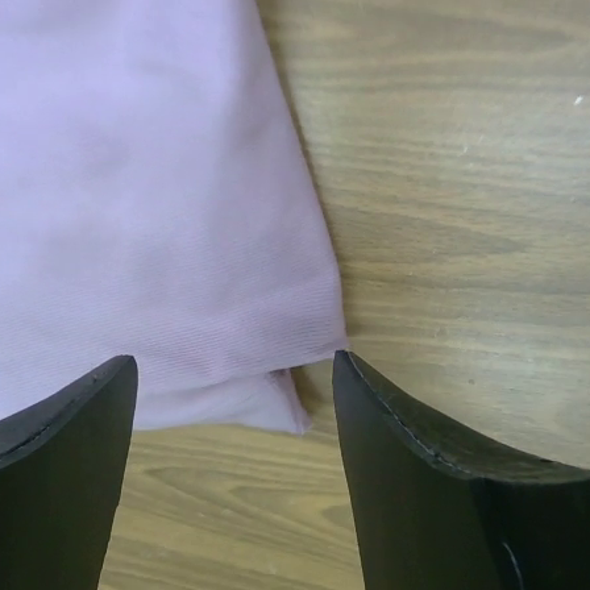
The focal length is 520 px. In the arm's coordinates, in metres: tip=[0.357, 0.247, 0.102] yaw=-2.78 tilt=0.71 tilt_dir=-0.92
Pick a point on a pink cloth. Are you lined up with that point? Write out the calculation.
Pink cloth: at (112, 199)
Where the gripper would land if it went straight down: (278, 313)
Error right in the image: about -0.068 m
Error up in the image: about 0.046 m
Image right, in the arm's axes = (cos(yaw), sin(yaw)) = (cos(-2.78), sin(-2.78)) = (-0.935, -0.354)
Image up, in the arm's axes = (-sin(yaw), cos(yaw)) = (0.354, -0.935)
Move = error right * image right + error up * image up = -0.068 * (-0.935, -0.354) + 0.046 * (0.354, -0.935) = (0.080, -0.019) m
New position = tip + move = (0.357, 0.247) + (0.080, -0.019) = (0.437, 0.228) m
Distance to move = sqrt(0.080^2 + (-0.019)^2) = 0.082 m
Lined up (within 0.02 m)? 0.082 >= 0.02, so no
